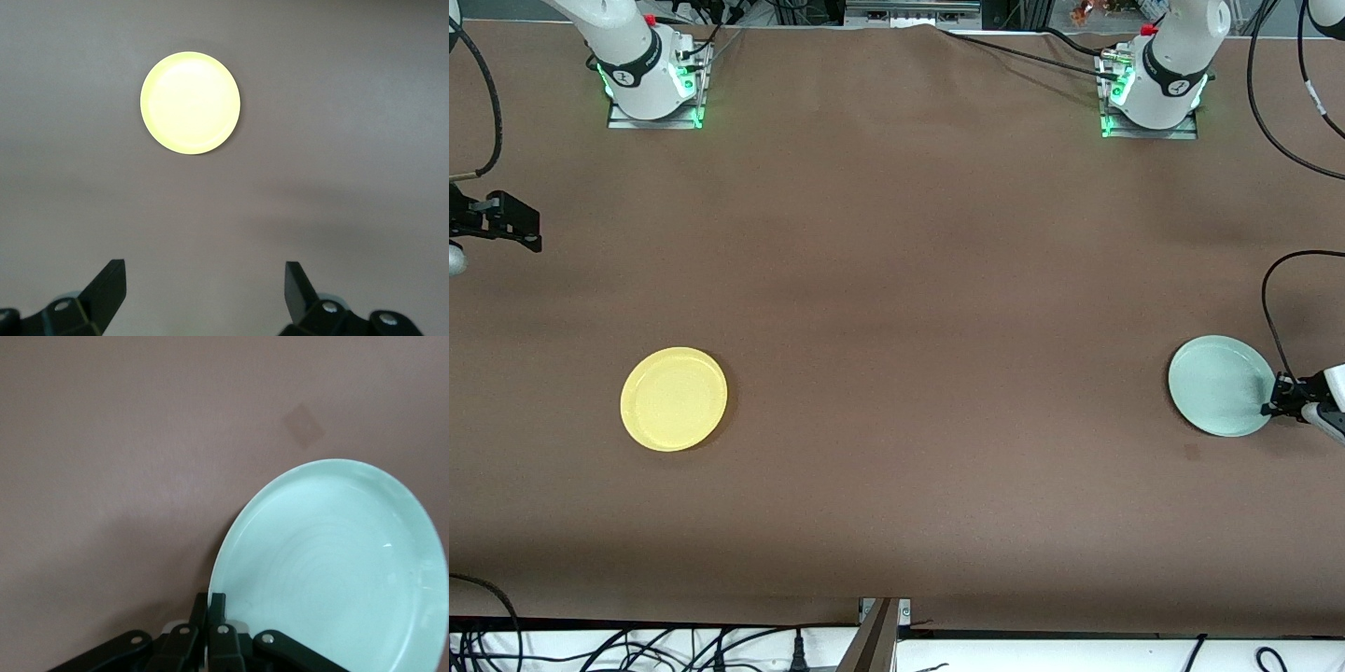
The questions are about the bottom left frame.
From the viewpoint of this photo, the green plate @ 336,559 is 19.1 centimeters away.
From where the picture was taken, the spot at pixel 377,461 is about 20.4 centimeters away.
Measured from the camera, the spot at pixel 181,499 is 17.2 centimeters away.
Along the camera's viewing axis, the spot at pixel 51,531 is 15.5 centimeters out.
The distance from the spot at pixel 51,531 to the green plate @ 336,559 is 18.3 centimeters.
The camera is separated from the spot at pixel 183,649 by 10.1 centimeters.
